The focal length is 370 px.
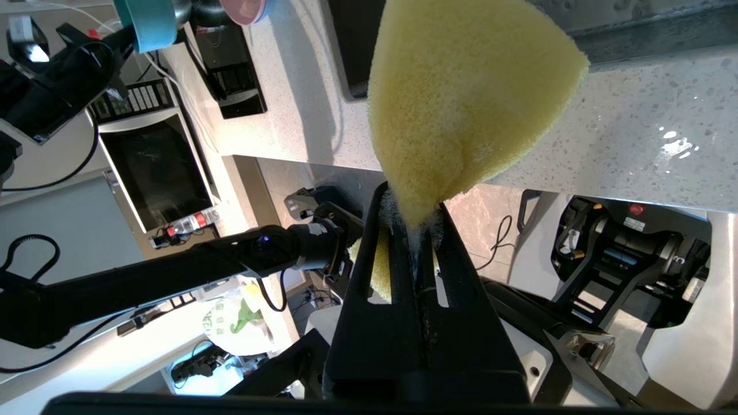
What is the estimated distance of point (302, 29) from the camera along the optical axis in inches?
21.78

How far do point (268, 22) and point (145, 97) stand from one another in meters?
0.802

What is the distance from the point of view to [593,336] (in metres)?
0.669

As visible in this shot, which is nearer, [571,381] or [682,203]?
[682,203]

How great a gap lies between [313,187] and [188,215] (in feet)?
4.405

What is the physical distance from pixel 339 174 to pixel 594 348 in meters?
1.818

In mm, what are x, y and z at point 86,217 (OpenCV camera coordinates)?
(-1114, 40, 1455)

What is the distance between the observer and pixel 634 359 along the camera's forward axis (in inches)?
39.86

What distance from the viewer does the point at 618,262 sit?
35.94 inches

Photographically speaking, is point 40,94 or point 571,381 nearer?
point 571,381

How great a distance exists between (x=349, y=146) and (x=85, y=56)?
0.364m

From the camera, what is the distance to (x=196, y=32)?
90.8 cm

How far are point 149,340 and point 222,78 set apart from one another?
288.6 centimetres

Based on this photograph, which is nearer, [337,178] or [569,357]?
[569,357]

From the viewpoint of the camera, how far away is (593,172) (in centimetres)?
29.2

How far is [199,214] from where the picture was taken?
1.469 m

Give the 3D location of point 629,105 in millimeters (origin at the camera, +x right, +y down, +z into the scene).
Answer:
(182, -71, 255)

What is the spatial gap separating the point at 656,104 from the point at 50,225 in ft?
5.942

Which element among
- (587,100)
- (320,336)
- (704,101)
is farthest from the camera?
(320,336)

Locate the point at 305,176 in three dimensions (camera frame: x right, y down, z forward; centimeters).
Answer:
(-46.5, -23.1, 275.6)

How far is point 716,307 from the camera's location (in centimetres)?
78.2

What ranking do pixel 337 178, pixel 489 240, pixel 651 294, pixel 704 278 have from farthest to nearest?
pixel 337 178, pixel 489 240, pixel 651 294, pixel 704 278

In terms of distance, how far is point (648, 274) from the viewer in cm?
87.1
